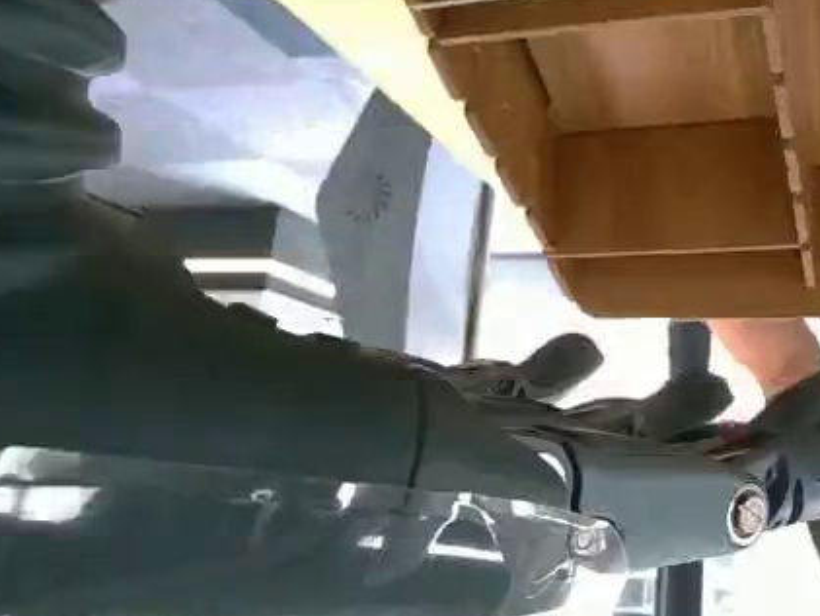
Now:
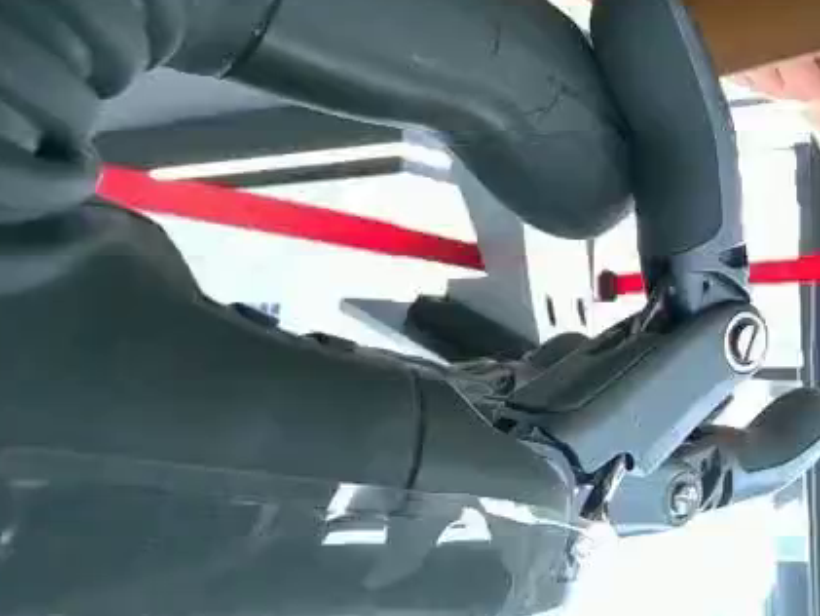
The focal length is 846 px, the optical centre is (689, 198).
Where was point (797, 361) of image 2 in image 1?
hidden
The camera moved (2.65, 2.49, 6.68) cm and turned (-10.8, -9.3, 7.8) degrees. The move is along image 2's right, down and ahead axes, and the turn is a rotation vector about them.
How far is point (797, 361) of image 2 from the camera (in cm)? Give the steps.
Same point in image 1: hidden, so can't triangulate
Depth by eye ≈ 358.3 cm
